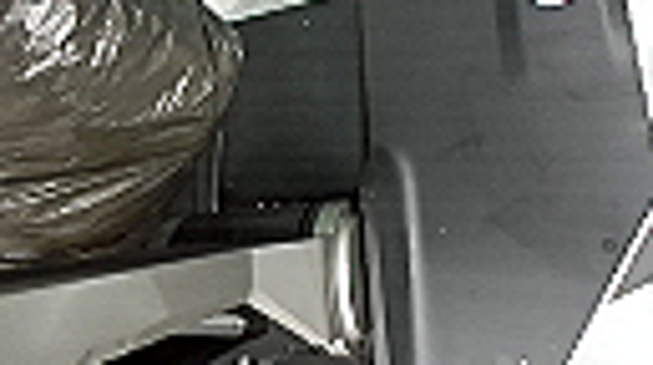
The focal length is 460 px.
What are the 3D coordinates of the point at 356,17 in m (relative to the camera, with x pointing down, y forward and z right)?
(-0.179, 0.492, 0.033)

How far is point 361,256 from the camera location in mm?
370

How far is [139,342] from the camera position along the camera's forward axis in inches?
7.72

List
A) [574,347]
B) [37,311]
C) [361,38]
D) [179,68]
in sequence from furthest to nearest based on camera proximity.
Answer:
[361,38] → [574,347] → [179,68] → [37,311]

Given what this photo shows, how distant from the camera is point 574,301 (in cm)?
35.5

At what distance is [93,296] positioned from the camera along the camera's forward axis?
0.172 metres

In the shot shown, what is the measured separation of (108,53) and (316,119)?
0.903ft

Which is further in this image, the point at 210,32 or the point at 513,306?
the point at 513,306

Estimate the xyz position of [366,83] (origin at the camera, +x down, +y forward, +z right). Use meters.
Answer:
(-0.097, 0.446, 0.040)

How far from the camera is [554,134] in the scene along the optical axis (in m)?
0.379

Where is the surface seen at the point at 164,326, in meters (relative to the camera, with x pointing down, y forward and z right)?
(0.064, 0.204, -0.071)

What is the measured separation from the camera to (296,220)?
36.0 cm

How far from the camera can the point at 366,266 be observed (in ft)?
1.220

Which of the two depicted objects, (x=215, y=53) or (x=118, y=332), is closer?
(x=118, y=332)

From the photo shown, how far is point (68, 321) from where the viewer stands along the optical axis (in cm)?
16.3

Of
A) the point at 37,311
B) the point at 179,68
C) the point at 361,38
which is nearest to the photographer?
the point at 37,311

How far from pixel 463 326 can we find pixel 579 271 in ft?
0.330

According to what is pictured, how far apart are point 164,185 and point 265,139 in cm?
22.7

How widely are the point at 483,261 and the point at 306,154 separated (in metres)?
0.209

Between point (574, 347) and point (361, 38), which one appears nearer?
point (574, 347)

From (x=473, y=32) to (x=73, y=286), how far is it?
0.379m

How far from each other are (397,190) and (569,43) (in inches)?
7.52

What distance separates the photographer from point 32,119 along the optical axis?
231 mm
